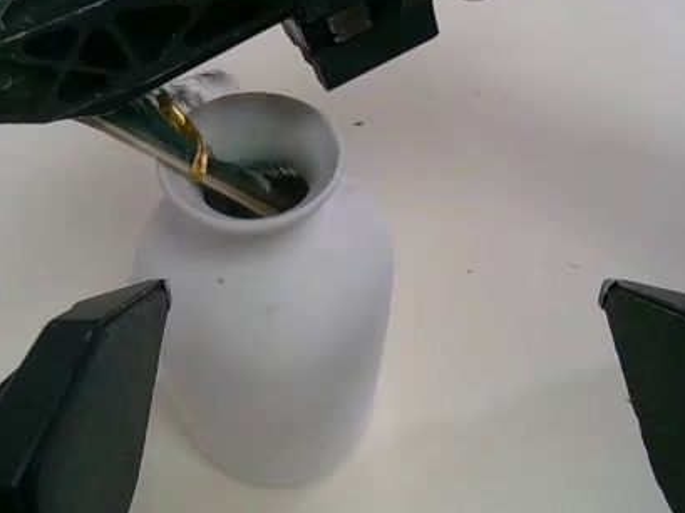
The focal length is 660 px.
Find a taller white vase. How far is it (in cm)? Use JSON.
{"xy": [280, 299], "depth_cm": 16.9}
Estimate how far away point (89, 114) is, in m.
0.121
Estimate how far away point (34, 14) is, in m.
0.105
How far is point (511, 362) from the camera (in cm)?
28.3
